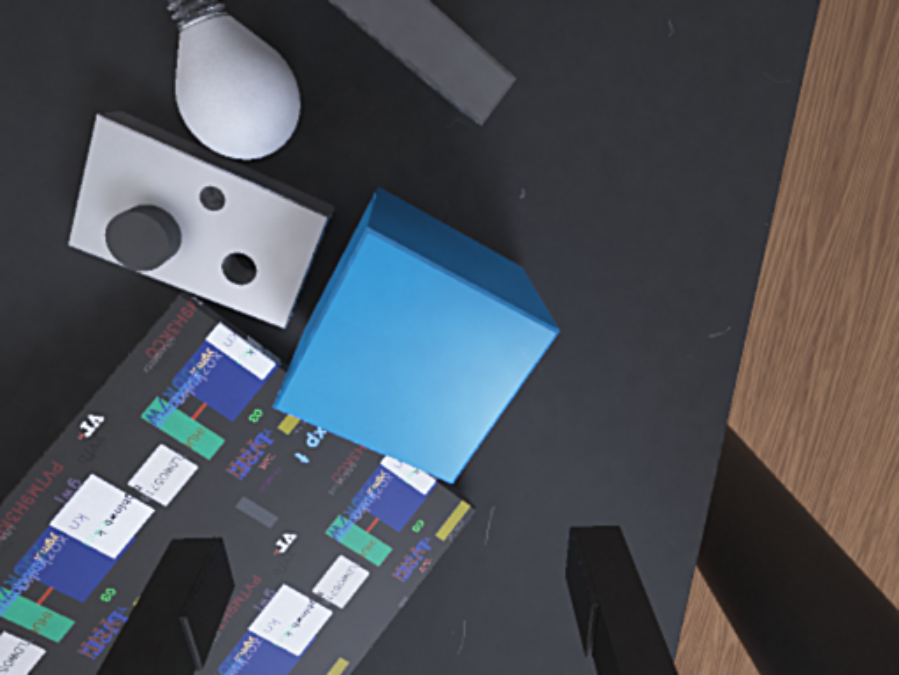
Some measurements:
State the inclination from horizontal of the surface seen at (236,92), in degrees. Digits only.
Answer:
14
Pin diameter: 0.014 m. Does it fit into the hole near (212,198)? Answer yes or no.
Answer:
no
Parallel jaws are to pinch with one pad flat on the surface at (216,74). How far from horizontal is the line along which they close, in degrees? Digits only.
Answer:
68
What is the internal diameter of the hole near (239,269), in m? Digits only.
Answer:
0.011
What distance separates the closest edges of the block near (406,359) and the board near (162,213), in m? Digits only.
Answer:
0.006
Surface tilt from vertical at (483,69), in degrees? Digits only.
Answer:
89
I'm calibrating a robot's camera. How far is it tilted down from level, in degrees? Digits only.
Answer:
65
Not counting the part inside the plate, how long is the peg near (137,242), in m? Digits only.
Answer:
0.010
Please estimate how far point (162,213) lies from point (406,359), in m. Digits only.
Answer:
0.085
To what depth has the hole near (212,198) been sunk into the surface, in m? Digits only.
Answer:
0.013
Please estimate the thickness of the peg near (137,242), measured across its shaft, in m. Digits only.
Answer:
0.017
